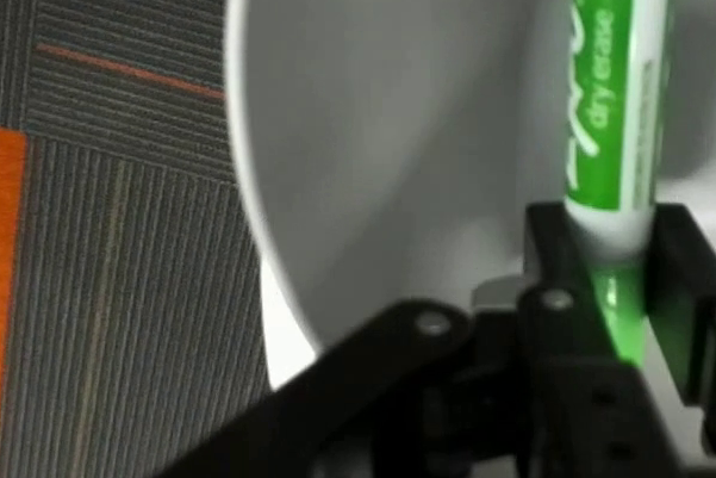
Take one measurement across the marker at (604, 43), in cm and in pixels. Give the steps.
Actual span: about 1.5 cm
Edge pixels: (571, 40), (665, 49)
Span in pixels = sqrt((665 - 571)^2 + (49 - 40)^2) = 94 px
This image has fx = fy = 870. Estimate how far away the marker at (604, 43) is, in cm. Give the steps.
Distance from the camera = focal length * actual span / span in pixels = 870 * 1.5 / 94 = 13.9 cm
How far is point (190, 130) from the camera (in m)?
0.960
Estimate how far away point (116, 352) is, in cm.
107.8
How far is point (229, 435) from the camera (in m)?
0.097
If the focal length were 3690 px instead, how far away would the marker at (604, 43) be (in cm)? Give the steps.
Distance from the camera = focal length * actual span / span in pixels = 3690 * 1.5 / 94 = 58.9 cm
